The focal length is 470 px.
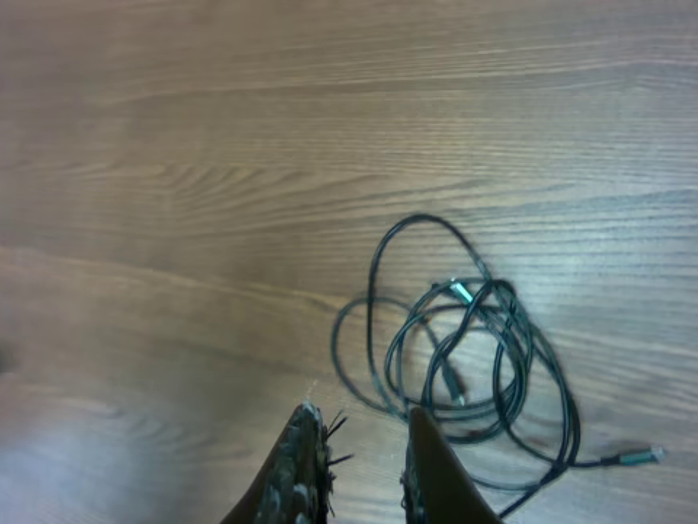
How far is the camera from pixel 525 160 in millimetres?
393

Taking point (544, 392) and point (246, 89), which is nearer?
point (544, 392)

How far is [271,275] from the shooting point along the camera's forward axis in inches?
19.27

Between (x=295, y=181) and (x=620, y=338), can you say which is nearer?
(x=620, y=338)

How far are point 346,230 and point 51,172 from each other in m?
0.448

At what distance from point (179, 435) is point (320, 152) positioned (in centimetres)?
33.7

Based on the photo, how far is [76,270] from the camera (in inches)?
24.11

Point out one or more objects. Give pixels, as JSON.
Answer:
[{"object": "cables", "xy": [466, 357]}]

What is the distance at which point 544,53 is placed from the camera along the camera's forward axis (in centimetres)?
39.5

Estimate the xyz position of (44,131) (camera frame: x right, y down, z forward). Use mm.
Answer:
(-414, -178, 668)

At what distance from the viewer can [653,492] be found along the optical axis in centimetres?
33.1

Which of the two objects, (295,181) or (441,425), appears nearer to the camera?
(441,425)

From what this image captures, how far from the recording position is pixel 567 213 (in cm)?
37.5

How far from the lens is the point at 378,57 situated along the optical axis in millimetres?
463

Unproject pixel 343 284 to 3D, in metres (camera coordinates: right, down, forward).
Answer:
(-0.004, 0.021, 0.454)

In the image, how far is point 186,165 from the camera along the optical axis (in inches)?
21.76

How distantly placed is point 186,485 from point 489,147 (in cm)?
45.8

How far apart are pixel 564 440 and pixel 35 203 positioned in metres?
0.697
